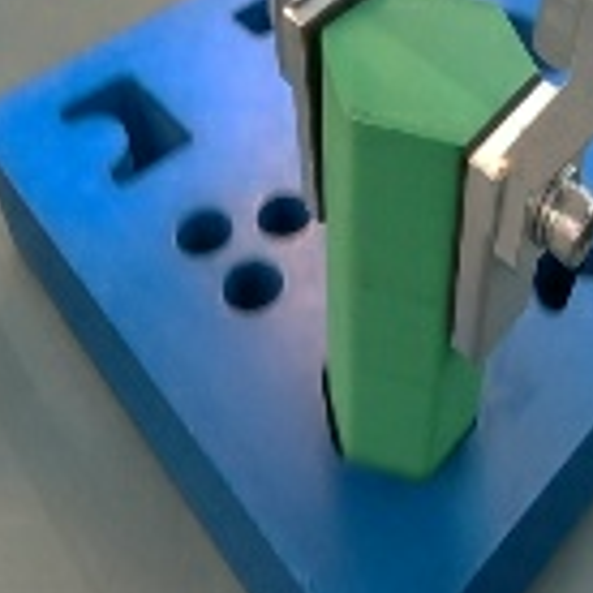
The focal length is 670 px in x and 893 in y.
The nearer to the camera, of the spot at (500,92) and the spot at (251,290), is the spot at (500,92).
Relative to the camera, the spot at (131,40) sits at a depth of thirty centimetres.
Judging by eye, the spot at (333,474) is seventeen centimetres from the camera.
Along the camera's viewing axis, the spot at (500,543) is sixteen centimetres out.
